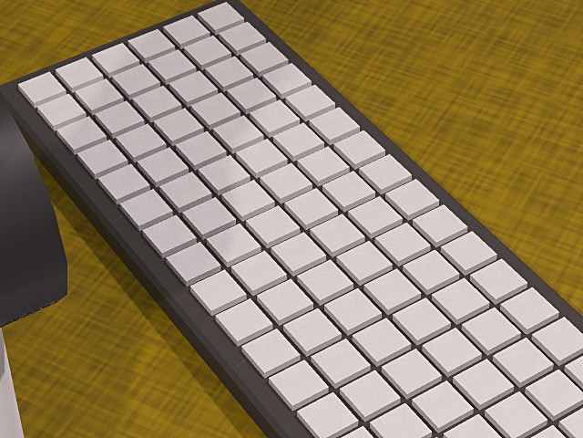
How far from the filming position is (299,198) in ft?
2.141

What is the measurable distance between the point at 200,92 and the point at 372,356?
0.565ft

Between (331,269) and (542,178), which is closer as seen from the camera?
(331,269)

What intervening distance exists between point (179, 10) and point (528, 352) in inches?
11.17

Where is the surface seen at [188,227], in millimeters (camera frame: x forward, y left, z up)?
(645, 43, -4)

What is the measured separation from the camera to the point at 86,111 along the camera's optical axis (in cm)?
69.9

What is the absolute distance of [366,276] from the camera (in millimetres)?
620

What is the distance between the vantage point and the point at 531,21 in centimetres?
77.0

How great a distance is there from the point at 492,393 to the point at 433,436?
0.094 ft

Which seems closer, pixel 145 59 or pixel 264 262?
pixel 264 262

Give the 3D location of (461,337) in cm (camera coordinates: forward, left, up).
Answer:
(59.6, -6.5, -4.5)

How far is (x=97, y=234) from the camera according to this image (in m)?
0.666

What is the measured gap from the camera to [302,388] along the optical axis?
579mm

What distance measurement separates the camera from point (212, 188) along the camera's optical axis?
0.661m

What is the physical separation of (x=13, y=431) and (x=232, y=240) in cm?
19.8

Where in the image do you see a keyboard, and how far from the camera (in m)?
(300, 240), 0.635 m

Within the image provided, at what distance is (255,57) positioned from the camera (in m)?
0.722

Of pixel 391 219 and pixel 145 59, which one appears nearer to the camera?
pixel 391 219
